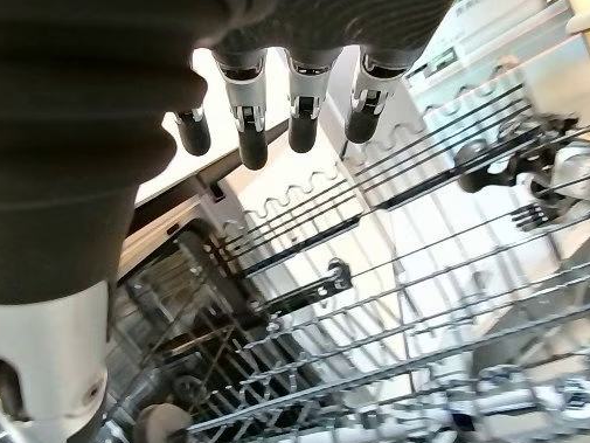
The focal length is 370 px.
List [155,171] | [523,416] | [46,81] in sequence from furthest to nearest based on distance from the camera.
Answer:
[523,416]
[155,171]
[46,81]

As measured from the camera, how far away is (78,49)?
0.138 ft

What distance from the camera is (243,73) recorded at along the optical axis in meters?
0.14

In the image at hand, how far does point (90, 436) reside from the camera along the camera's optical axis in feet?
0.26

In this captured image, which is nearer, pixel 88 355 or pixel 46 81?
pixel 46 81

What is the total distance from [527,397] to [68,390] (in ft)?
0.76

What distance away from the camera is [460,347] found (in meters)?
0.23

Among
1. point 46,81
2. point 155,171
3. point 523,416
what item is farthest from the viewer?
point 523,416

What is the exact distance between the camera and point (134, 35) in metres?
0.05

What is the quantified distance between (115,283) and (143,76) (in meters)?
0.04

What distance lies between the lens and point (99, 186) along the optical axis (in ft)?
0.17

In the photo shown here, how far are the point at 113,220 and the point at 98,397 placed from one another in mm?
45

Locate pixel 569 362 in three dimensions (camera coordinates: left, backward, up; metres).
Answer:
(-0.153, -0.219, -0.080)

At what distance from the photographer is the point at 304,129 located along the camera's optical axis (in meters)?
0.18

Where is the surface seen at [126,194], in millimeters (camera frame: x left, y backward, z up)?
(28, -60, 5)

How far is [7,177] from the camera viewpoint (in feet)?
0.14

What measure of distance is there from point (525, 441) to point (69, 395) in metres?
0.21

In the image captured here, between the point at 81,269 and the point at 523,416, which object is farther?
the point at 523,416

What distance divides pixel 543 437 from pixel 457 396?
0.156 ft

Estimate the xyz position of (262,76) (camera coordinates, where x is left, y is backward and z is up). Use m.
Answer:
(0.013, -0.150, 0.058)

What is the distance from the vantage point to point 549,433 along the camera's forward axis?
0.617ft

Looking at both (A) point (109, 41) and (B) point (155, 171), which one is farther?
(B) point (155, 171)

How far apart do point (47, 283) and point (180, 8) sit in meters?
0.05
